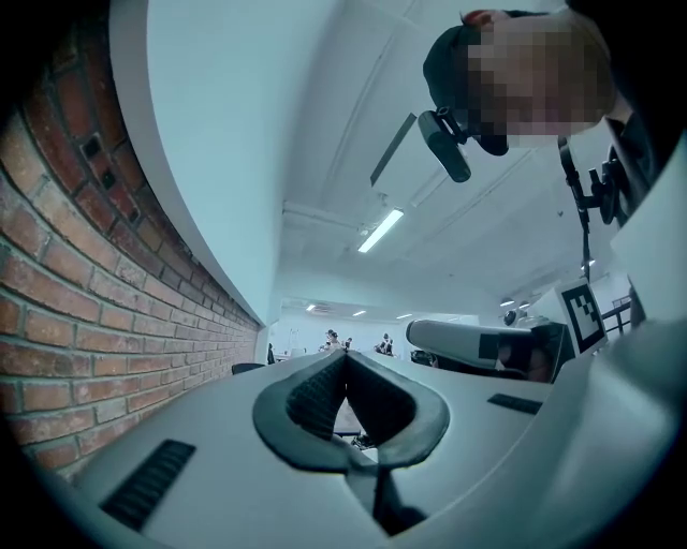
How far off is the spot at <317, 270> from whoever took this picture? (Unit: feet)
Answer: 11.7 feet.
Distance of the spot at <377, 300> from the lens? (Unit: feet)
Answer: 12.6 feet.
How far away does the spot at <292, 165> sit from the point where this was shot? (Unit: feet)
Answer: 5.8 feet.
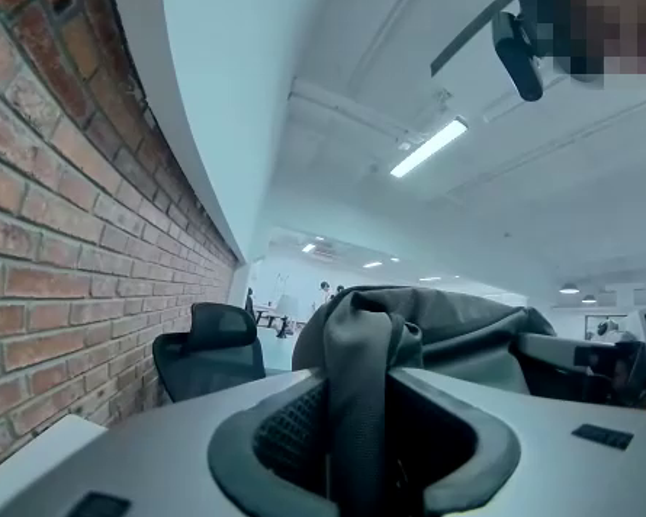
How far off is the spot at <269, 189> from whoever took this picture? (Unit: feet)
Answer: 10.4 feet.
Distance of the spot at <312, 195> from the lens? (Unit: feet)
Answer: 10.8 feet.
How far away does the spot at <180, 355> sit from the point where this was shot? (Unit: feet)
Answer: 2.2 feet.
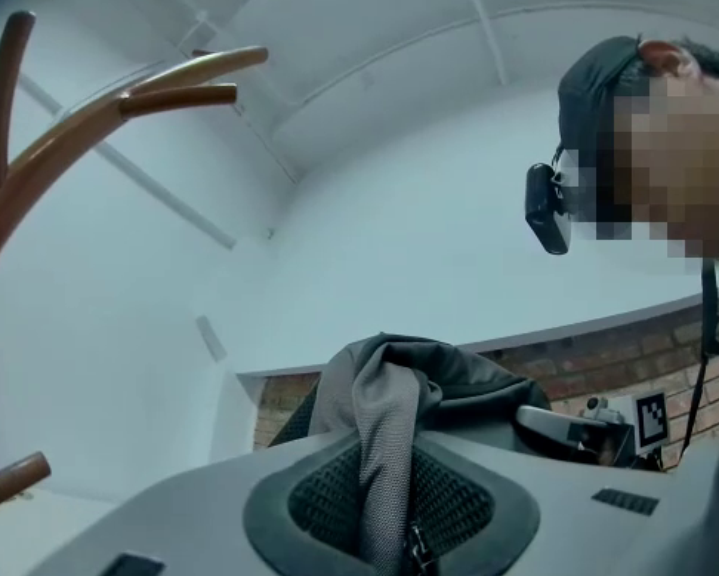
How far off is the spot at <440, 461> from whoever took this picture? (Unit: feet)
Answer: 0.2 feet.
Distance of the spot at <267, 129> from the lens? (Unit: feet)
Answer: 5.6 feet.
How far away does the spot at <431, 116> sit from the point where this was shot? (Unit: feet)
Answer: 4.3 feet.
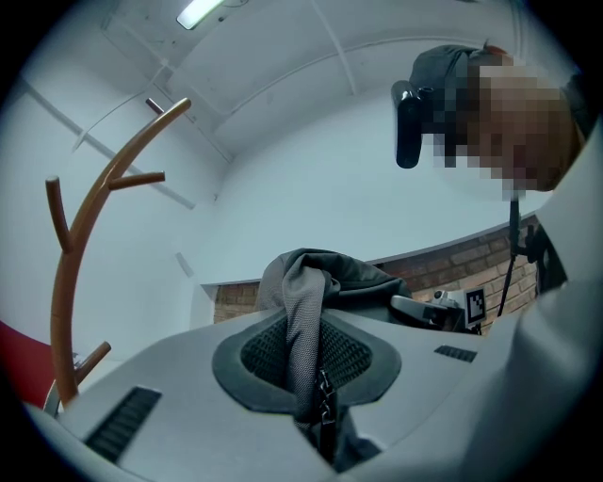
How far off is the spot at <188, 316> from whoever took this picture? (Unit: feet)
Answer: 2.7 feet.
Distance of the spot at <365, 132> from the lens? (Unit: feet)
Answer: 2.4 feet.
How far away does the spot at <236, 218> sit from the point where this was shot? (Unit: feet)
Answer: 3.1 feet.
